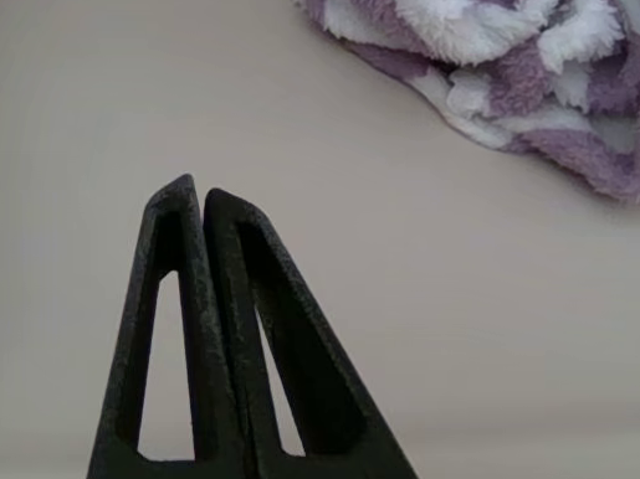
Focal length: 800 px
In camera coordinates, the counter seen at (122, 104) has a depth of 26 cm.
Seen from the camera, the spot at (631, 14) lies at a depth of 23 cm.
The spot at (164, 16) appears at a camera distance of 29 cm.
From where the picture was taken, the spot at (364, 228) is about 24 cm away.
Measured from the camera, the spot at (320, 92) is 27 cm away.
By my estimate, the spot at (39, 91) is 26 cm from the camera.
